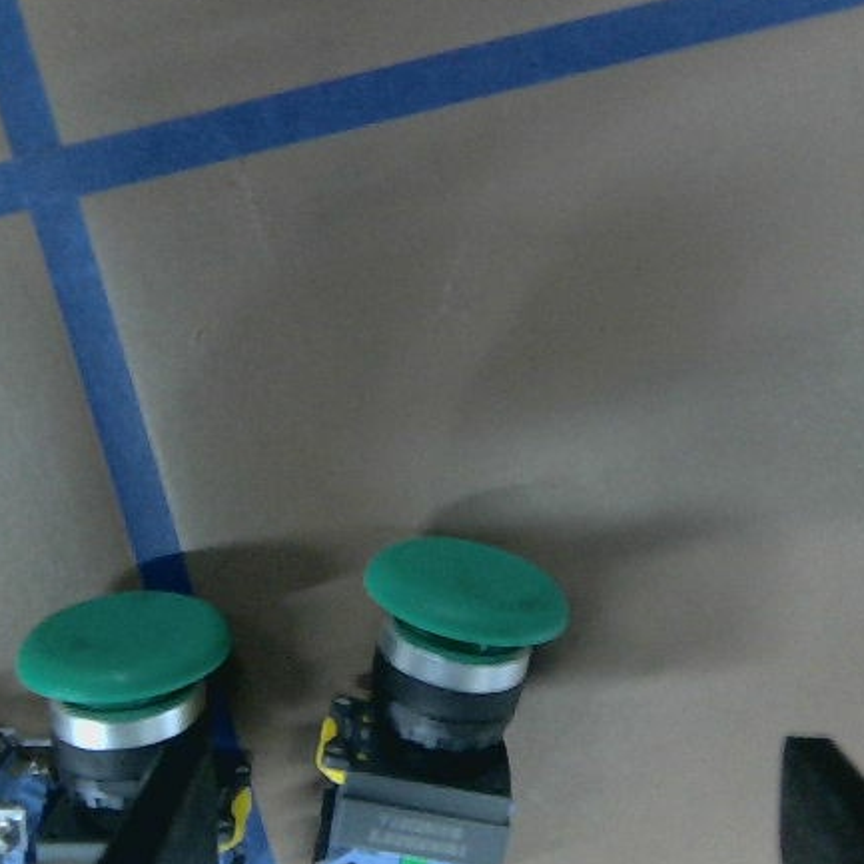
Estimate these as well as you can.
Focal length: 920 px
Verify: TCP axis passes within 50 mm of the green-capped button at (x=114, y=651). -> No
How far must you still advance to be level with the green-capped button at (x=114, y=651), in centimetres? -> Approximately 0.7 cm.
